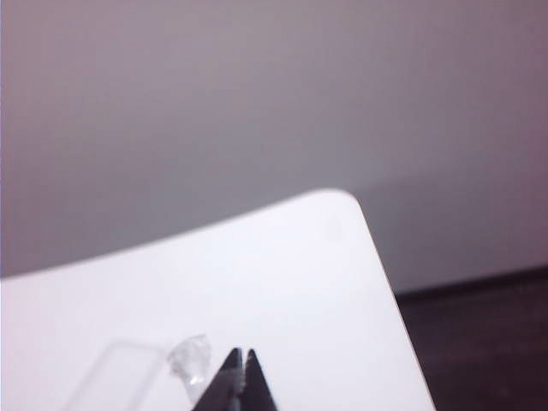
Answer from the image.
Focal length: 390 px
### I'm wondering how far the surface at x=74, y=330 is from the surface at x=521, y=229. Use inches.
39 inches.

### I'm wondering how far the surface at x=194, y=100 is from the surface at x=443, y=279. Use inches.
33 inches.

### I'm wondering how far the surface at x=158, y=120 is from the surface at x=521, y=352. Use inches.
42 inches.

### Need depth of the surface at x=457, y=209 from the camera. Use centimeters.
91 centimeters.

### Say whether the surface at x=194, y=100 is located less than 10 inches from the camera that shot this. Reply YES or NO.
NO.

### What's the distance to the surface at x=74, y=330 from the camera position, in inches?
16 inches.

